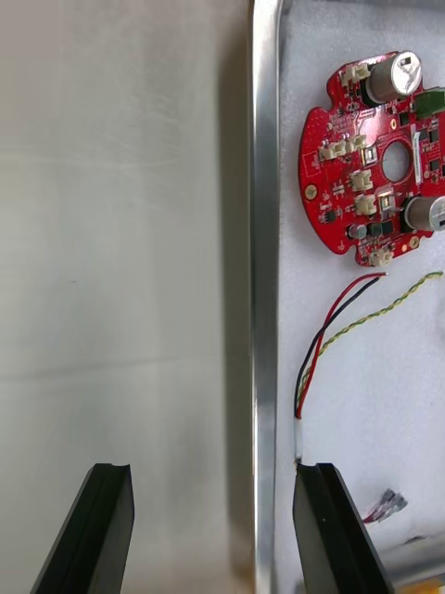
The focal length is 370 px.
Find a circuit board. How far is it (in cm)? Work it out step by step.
Position in the image: (376, 176)
Edges: (371, 58), (371, 265)
Size in the image = 265 - 58 = 207 px
Real size ≈ 9.6 cm
Depth = focal length · real size / size in the image = 370 · 9.6 / 207 = 17.2 cm
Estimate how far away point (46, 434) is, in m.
0.177
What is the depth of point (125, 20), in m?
0.142
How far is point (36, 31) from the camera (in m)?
0.137
